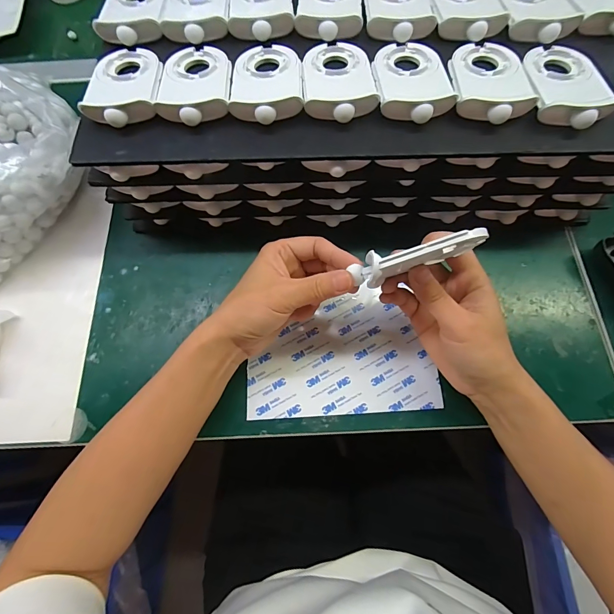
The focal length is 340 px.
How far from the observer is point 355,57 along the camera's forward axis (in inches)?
11.05

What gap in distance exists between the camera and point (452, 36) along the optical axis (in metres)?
0.287

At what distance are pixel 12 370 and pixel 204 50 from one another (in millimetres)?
348

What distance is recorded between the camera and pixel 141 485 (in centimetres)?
26.2

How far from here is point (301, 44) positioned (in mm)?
292

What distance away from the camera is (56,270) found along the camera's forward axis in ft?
1.197

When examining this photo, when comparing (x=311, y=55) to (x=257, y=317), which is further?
(x=311, y=55)

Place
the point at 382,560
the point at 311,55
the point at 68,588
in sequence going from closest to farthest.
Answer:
1. the point at 68,588
2. the point at 311,55
3. the point at 382,560

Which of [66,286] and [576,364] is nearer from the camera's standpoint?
[576,364]

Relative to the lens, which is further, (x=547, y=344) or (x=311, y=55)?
(x=547, y=344)

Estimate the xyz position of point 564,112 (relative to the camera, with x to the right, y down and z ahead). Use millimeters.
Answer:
(199, -150, 253)

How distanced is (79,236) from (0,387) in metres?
0.165

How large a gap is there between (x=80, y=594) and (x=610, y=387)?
0.444 metres

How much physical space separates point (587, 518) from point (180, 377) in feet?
1.040

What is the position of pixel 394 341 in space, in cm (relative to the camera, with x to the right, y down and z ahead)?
(8.3, 3.2, 32.5)

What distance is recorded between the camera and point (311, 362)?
323 mm

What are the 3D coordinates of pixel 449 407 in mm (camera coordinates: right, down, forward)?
(127, 89, 303)

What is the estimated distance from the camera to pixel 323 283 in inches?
9.86

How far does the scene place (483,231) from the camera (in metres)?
0.217

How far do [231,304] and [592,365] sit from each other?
32.8cm

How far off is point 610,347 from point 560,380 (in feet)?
0.205

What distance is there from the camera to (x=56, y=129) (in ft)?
0.991

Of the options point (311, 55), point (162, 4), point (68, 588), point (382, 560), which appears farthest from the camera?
point (382, 560)
